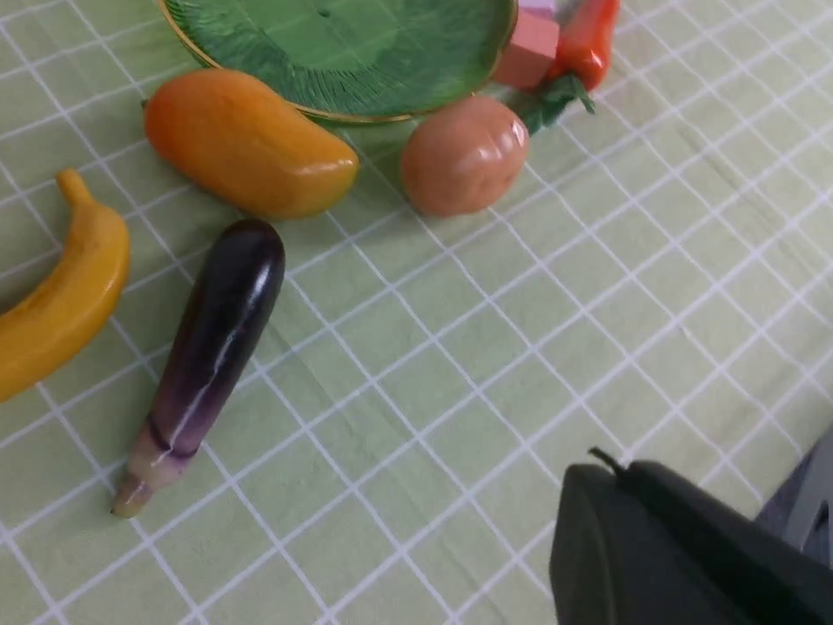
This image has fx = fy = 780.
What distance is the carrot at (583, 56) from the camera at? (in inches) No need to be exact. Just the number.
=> 21
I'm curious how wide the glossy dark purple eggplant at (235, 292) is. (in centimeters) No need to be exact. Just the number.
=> 3
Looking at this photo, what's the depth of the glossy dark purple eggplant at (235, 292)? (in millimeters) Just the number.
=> 390
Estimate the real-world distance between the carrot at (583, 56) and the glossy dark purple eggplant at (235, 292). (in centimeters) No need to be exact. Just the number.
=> 31
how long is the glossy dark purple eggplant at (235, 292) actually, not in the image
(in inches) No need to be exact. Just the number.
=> 6
